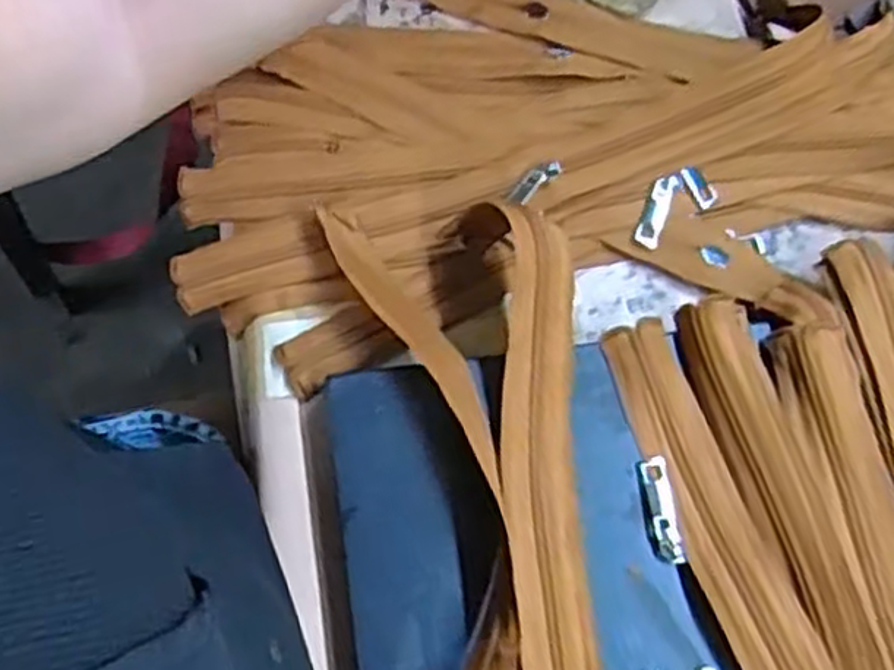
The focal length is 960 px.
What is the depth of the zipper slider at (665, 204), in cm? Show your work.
Opposite edges: (633, 241), (711, 184)
True span ≈ 4.6 cm
Span in pixels = √((711 − 633)² + (241 − 184)²) = 97 px
Depth = focal length × true span / span in pixels = 960 × 4.6 / 97 = 45.5 cm
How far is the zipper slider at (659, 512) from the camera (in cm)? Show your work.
Opposite edges: (650, 457), (672, 567)
True span ≈ 4.5 cm
Span in pixels = √((672 − 650)² + (567 − 457)²) = 112 px
Depth = focal length × true span / span in pixels = 960 × 4.5 / 112 = 38.6 cm
